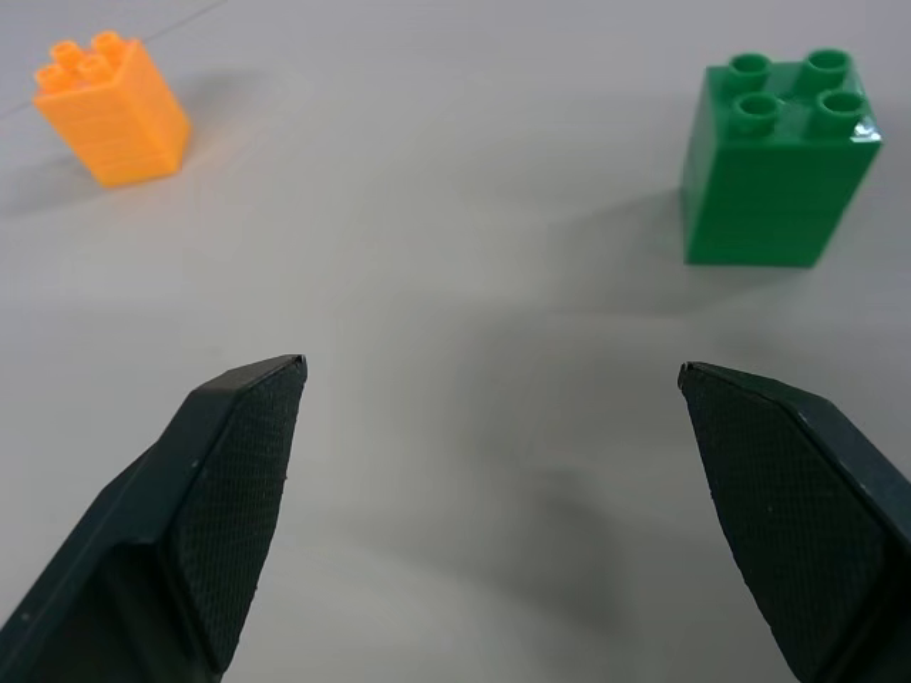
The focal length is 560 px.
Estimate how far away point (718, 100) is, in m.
0.128
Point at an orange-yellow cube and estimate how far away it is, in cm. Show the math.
Location: (113, 108)
Endpoints: (65, 140), (162, 79)
Apparent size = sqrt((162 - 65)**2 + (140 - 79)**2) = 115 px
Physical size ~ 4.2 cm
Distance from the camera = focal length * physical size / apparent size = 560 * 4.2 / 115 = 20.5 cm
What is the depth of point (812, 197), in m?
0.125
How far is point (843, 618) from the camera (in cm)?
6.1
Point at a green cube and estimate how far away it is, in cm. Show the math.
Location: (779, 160)
Endpoints: (777, 267), (785, 61)
Apparent size = sqrt((785 - 777)**2 + (267 - 61)**2) = 206 px
Physical size ~ 4.8 cm
Distance from the camera = focal length * physical size / apparent size = 560 * 4.8 / 206 = 13.0 cm
